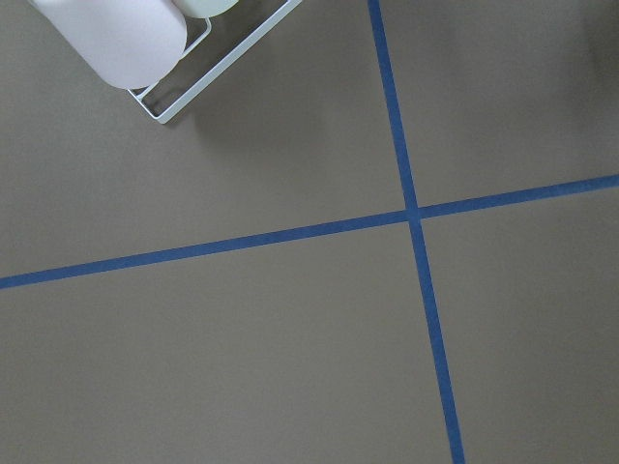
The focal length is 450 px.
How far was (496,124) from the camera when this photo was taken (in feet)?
1.248

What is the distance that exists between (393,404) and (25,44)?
1.567 feet

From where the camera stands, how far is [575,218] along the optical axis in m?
0.368

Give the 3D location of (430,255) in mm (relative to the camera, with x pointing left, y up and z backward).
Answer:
(-101, -18, -378)

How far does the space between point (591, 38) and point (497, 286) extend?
225mm

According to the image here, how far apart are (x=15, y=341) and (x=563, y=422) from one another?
0.477m

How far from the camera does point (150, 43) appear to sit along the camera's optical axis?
0.302 metres

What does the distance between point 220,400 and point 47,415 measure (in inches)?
6.29

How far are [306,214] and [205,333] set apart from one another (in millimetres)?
137

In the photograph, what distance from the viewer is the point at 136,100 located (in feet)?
1.367

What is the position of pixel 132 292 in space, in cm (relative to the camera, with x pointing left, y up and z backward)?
(15.8, -5.2, -40.3)

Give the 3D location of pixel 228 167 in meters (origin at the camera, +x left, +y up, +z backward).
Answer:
(0.073, 0.060, -0.402)

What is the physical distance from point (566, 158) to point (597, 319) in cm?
13.4

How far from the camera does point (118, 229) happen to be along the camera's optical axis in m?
0.409

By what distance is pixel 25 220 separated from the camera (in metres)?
0.419

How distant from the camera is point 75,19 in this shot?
277 millimetres

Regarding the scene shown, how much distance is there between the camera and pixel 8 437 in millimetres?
404

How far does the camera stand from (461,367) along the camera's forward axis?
0.368 meters
